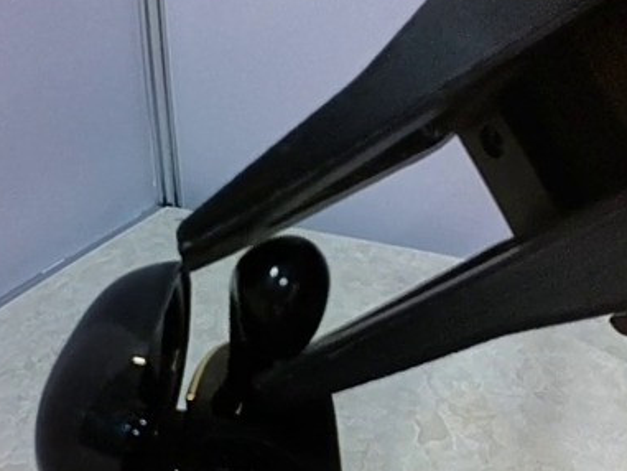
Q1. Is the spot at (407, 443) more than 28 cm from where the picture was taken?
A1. yes

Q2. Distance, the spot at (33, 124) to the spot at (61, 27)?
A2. 14.2 cm

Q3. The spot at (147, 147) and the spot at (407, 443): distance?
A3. 66.8 cm

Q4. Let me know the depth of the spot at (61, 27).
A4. 67.3 cm

